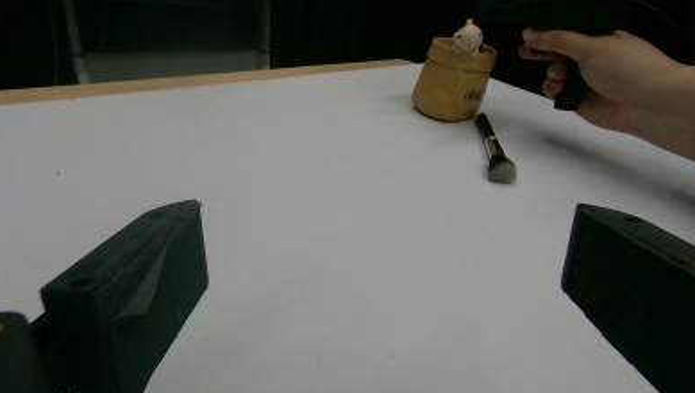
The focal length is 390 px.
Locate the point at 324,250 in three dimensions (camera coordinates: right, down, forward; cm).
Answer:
(-1.4, 3.2, 22.9)

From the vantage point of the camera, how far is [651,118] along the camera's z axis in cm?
34.4

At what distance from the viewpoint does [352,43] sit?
1.739m

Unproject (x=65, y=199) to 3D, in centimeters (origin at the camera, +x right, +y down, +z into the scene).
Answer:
(-17.0, 0.2, 23.1)

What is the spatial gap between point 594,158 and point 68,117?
51.5 centimetres

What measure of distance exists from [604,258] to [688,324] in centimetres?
1.9

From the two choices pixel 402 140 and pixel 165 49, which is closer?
pixel 402 140

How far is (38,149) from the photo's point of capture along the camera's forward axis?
0.901 feet

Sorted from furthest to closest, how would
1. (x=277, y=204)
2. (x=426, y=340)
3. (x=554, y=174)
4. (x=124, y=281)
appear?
(x=554, y=174) → (x=277, y=204) → (x=426, y=340) → (x=124, y=281)

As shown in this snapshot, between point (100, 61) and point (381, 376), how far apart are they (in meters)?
1.720

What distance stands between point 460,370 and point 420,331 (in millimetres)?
25

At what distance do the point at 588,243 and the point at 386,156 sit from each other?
0.269 metres

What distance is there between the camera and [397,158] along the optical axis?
1.153 ft

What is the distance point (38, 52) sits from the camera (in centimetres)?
142.2

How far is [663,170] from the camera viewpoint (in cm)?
42.5

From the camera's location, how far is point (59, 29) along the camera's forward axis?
1383 millimetres

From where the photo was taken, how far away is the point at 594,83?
14.21 inches

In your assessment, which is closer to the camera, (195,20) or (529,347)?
(529,347)

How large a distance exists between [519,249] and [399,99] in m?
0.291

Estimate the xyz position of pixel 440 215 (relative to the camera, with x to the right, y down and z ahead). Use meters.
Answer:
(0.067, 0.014, 0.282)

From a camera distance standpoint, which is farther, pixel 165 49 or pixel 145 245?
pixel 165 49

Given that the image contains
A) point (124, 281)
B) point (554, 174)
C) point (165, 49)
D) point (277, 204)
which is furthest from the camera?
point (165, 49)

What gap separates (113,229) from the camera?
21.6cm
